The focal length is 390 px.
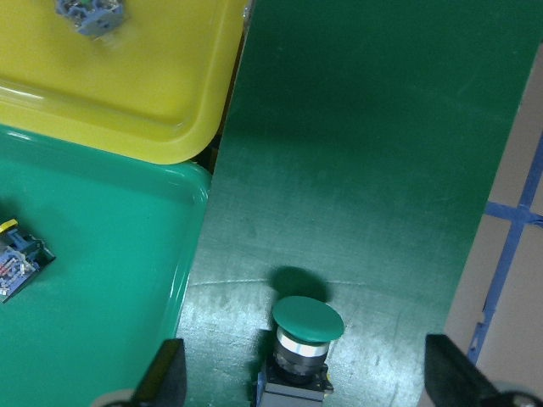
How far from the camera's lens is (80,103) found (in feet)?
0.864

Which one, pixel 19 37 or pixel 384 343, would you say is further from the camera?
pixel 19 37

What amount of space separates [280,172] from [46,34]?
18.8 cm

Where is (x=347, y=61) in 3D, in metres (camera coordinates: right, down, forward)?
(0.039, -0.074, 0.206)

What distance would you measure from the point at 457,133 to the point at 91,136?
0.706 ft

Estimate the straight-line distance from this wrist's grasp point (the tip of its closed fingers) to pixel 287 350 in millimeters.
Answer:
57

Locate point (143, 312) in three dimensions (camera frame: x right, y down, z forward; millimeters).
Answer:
(-97, 81, 295)

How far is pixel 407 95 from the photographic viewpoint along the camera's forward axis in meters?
0.209

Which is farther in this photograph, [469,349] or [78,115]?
[469,349]

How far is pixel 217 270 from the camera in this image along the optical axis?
0.725ft

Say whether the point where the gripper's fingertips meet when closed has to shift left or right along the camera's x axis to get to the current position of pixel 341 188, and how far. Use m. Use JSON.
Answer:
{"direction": "right", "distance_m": 0.026}

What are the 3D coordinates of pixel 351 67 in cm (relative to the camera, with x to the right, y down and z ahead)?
(4.1, -7.2, 20.7)

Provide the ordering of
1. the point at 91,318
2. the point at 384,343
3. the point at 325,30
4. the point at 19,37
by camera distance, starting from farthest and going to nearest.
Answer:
1. the point at 91,318
2. the point at 19,37
3. the point at 384,343
4. the point at 325,30

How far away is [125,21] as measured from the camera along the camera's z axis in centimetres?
26.3

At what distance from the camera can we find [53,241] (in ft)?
0.930

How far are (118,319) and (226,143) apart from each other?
172 mm

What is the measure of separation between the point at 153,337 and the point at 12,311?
106 mm

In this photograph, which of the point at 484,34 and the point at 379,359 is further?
the point at 379,359

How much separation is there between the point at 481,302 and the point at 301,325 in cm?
18.0

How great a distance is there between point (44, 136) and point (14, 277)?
0.096 metres

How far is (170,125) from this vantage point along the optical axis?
0.269 meters

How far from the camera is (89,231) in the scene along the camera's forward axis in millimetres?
283

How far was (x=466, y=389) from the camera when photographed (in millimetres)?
114

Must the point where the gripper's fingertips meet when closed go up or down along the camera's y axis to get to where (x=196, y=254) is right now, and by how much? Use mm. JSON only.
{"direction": "up", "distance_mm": 29}

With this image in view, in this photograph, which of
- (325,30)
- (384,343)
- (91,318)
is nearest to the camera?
(325,30)

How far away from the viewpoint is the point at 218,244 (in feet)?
0.717

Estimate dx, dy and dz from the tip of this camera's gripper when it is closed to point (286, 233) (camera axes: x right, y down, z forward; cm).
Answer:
(-0.4, -4.1, 5.9)
